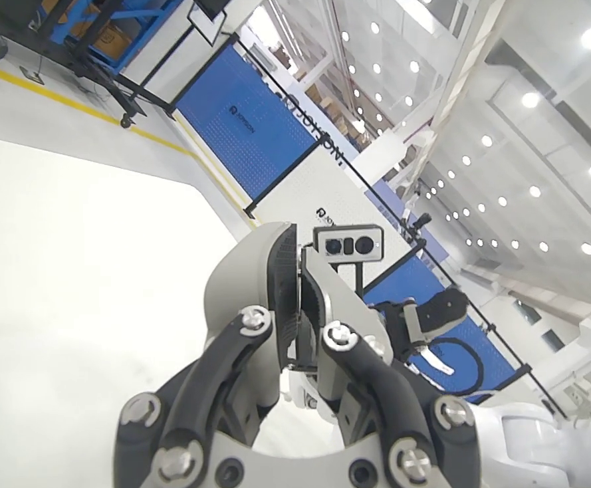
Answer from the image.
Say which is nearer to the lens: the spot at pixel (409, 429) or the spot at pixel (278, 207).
spot at pixel (409, 429)
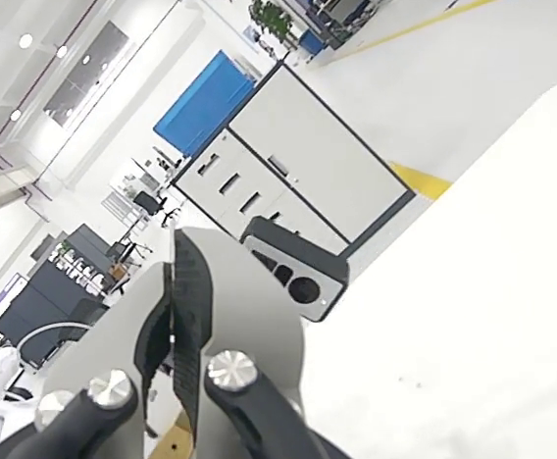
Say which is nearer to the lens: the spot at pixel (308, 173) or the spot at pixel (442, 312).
spot at pixel (442, 312)
